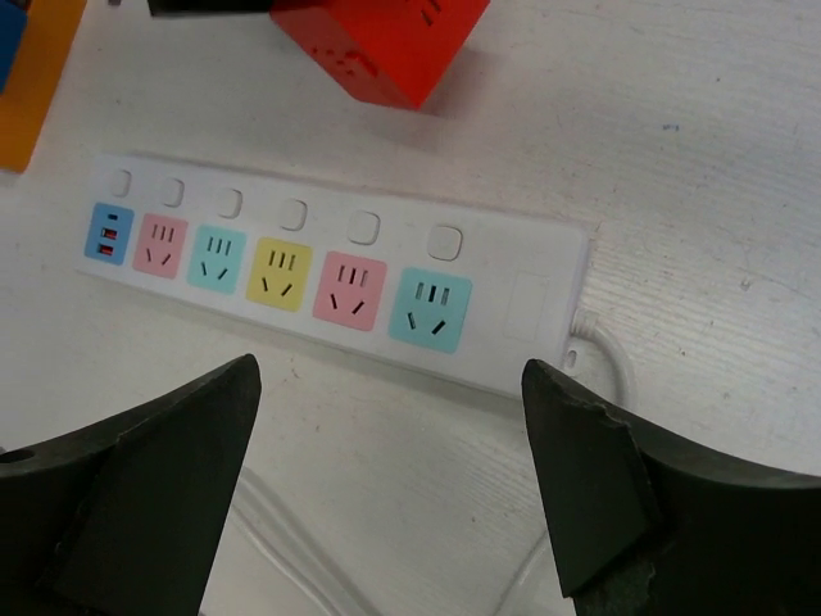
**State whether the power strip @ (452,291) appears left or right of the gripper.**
right

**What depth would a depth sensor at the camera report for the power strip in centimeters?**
22.7

